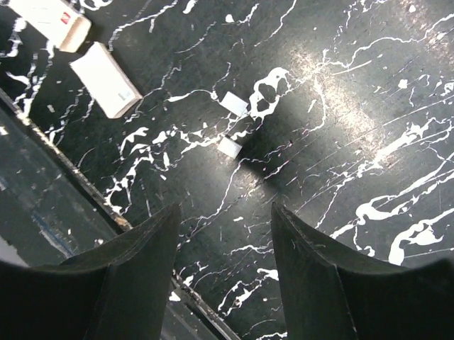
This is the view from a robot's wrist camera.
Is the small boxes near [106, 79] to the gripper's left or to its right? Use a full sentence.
With the gripper as reference, the small boxes near [106, 79] sit to the left.
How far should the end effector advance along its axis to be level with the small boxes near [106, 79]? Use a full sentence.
The forward offset of the small boxes near [106, 79] from the gripper's fingertips along the approach axis is 12.2 cm.
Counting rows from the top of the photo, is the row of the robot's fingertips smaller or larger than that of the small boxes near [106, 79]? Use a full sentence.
The row number is larger for the robot's fingertips.
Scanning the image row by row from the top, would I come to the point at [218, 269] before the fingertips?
No.
